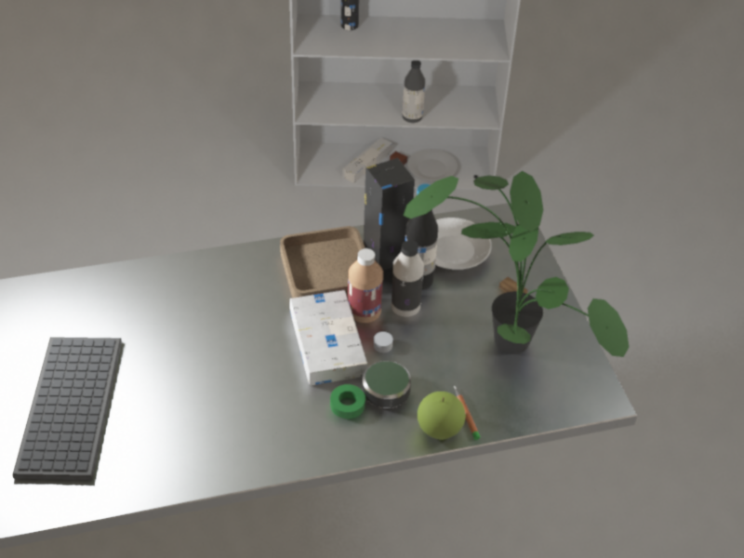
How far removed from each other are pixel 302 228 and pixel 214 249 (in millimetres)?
1204

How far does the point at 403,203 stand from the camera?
2.06 meters

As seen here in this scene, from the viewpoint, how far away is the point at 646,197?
3534 mm

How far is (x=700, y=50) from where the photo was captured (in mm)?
4128

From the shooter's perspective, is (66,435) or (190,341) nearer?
(66,435)

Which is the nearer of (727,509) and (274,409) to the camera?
(274,409)

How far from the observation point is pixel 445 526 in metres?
2.67

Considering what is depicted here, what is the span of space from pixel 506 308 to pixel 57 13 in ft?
9.26

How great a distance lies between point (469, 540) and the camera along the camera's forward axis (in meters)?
2.64

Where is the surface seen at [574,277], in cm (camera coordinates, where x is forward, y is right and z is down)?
(327.3, 59.8, -0.4)

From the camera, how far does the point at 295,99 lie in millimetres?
3331

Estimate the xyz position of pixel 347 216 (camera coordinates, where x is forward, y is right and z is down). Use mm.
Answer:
(3433, -76, -195)

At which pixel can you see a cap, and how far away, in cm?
(383, 342), 200.9 cm

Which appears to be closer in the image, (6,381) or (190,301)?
(6,381)

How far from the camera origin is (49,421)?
1.87 m

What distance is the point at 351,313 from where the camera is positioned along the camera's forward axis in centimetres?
203.4

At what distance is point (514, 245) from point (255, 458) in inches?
22.04

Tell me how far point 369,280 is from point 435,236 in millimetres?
156
